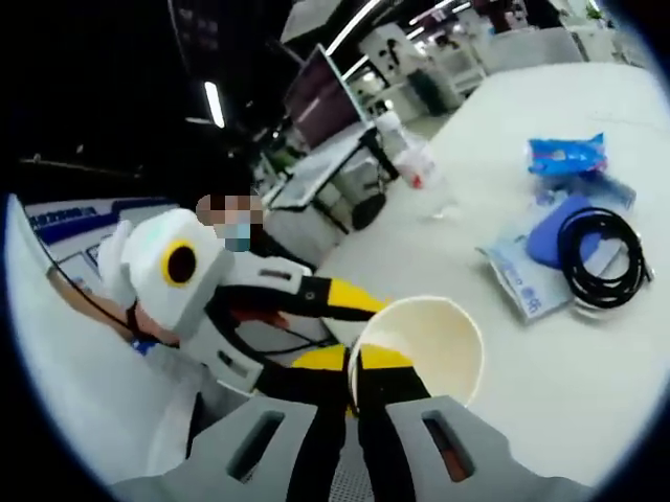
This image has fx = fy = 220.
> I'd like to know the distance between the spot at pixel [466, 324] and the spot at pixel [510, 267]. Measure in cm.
13.0 centimetres
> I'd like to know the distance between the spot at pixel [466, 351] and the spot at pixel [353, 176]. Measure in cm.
173.3 centimetres
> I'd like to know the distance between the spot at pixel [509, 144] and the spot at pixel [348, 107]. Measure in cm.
35.8 centimetres
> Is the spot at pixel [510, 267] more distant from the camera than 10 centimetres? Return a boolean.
True
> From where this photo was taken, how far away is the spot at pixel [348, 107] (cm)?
44.1 centimetres
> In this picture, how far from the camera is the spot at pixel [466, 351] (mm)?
92 millimetres
